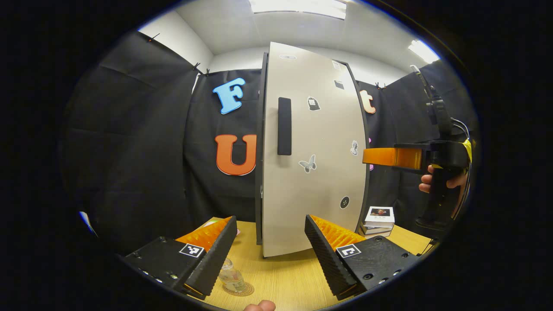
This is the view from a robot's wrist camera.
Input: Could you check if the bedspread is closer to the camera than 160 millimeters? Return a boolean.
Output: no bedspread visible
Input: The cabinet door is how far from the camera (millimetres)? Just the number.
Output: 380
